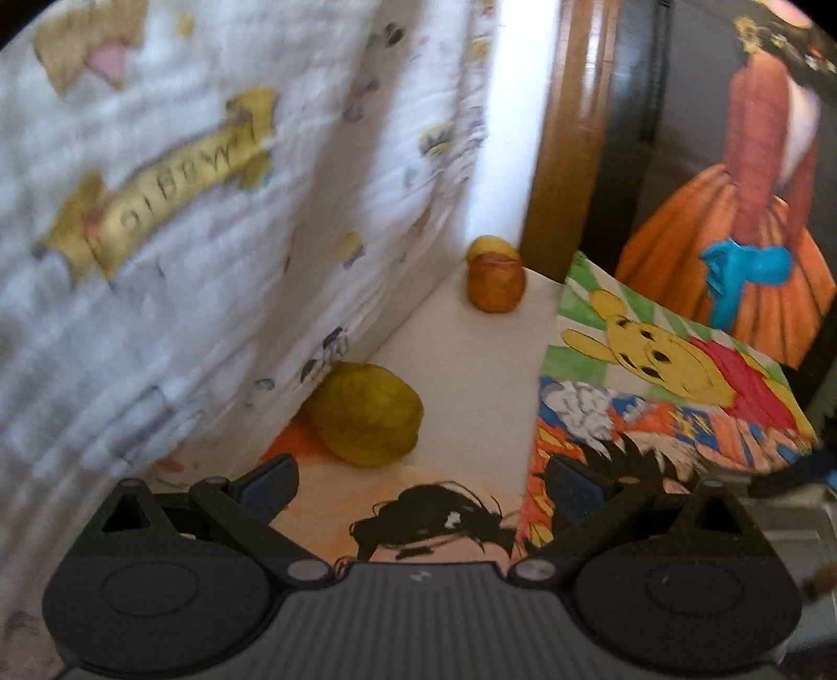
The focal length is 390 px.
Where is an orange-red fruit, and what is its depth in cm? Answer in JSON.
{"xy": [495, 283], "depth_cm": 36.6}
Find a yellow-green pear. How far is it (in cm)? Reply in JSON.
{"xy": [369, 414], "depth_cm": 19.4}
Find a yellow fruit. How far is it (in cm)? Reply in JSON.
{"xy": [495, 246], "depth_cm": 41.3}
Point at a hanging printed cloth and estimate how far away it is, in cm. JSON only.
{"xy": [210, 210], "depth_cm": 8.0}
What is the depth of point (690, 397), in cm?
31.0
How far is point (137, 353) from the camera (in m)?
0.073
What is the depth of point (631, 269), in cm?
64.2
